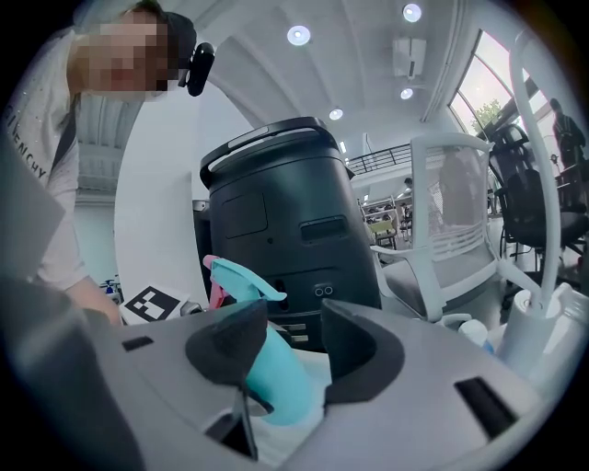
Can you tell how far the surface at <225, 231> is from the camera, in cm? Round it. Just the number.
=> 42
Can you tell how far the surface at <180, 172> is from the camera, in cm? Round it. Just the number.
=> 37
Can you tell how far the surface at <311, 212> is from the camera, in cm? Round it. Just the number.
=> 36
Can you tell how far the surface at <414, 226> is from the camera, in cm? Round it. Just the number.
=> 34
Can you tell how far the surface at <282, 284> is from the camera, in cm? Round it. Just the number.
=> 37
